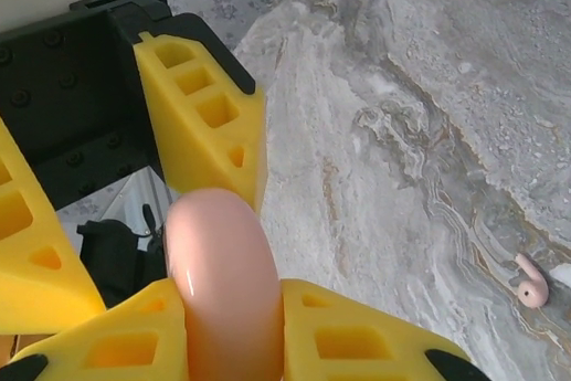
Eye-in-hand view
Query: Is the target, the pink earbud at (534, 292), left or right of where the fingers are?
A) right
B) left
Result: A) right
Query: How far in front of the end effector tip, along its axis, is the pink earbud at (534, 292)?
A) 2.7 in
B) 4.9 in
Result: B) 4.9 in
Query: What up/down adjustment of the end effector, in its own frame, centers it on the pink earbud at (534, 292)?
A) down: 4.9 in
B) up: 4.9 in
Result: A) down: 4.9 in
